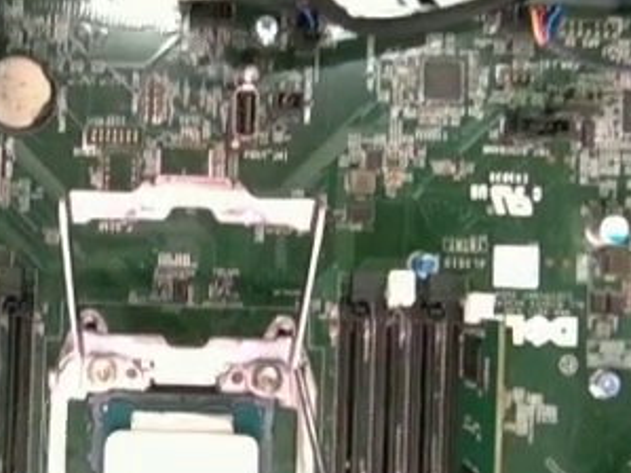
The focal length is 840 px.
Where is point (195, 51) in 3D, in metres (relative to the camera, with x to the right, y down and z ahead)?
(-0.035, -0.054, 0.241)

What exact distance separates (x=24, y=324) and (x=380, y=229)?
4.15 inches

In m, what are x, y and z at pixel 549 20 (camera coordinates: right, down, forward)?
(0.062, -0.058, 0.238)

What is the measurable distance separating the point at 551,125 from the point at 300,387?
102mm

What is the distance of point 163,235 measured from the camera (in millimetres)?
237

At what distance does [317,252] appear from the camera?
24.0 cm

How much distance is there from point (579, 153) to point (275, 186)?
0.09 meters

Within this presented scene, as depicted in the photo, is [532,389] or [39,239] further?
[532,389]

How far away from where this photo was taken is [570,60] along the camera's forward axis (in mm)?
258

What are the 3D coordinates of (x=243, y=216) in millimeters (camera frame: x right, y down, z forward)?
(-21, -6, 240)

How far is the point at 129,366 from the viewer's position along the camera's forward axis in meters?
0.23

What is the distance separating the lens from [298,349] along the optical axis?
0.24m

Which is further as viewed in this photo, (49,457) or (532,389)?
(532,389)

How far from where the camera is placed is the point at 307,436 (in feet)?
0.79

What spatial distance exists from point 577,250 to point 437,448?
70mm

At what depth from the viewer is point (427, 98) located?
0.825 ft

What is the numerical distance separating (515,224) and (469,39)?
56 millimetres

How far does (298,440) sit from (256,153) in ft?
0.27

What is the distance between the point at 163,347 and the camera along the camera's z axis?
22.8 cm

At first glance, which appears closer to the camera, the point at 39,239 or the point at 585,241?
the point at 39,239

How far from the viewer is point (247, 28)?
0.800 ft
